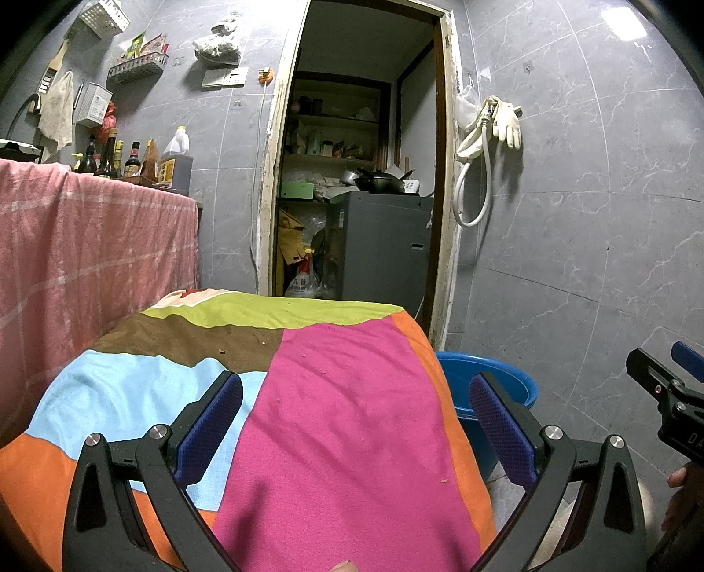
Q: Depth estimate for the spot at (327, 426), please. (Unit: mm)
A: 198 millimetres
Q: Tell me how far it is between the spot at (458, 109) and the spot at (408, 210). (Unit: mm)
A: 603 millimetres
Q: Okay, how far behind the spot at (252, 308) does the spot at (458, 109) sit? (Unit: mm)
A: 383 millimetres
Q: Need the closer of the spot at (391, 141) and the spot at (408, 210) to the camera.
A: The spot at (408, 210)
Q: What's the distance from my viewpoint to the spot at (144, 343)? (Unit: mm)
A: 257 millimetres
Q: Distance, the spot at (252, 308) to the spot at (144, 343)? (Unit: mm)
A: 214 millimetres
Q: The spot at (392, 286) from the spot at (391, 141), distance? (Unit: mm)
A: 1355 millimetres
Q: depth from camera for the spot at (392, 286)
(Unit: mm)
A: 1398 millimetres
